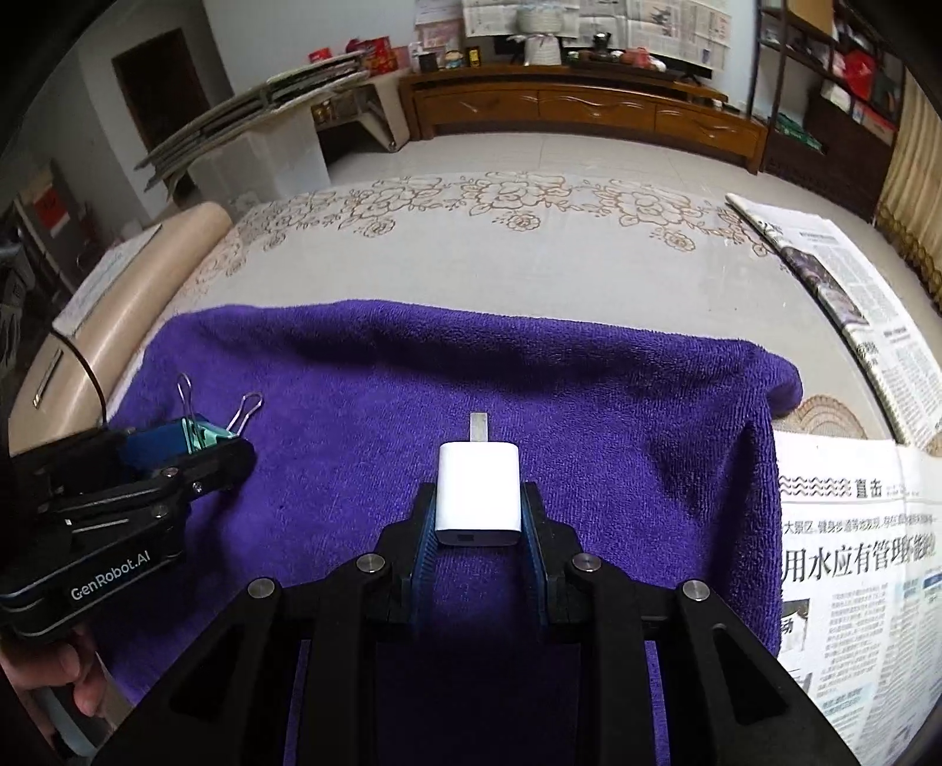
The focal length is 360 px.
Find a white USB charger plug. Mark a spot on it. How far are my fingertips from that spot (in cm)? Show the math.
Where the fingertips would meet: at (480, 502), depth: about 12.9 cm
White USB charger plug: at (478, 494), depth: about 10.5 cm
Forward = object depth - fingertip depth = 10.5 - 12.9 = -2.4 cm
Right of the fingertips: about -0.1 cm
Down from the fingertips: about -1.0 cm
Total distance = sqrt(forward^2 + right^2 + down^2) = sqrt((-2.4)^2 + (-0.1)^2 + (-1.0)^2) = 2.6 cm
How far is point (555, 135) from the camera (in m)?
1.37
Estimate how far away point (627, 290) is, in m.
0.19
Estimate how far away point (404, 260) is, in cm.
22.2
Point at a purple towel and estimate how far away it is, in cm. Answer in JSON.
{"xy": [471, 383], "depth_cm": 15.1}
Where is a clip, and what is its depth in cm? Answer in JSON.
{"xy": [204, 433], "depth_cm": 13.6}
